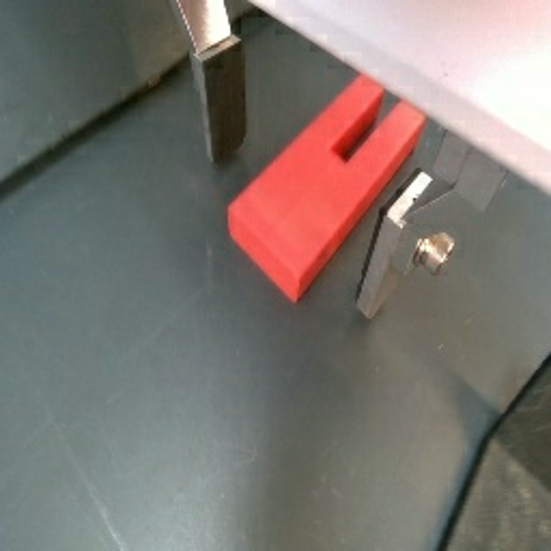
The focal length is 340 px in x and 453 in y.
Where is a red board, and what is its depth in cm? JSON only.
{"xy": [302, 209], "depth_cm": 14.2}
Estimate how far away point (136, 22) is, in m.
0.182
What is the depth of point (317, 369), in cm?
13.0
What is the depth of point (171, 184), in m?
0.168
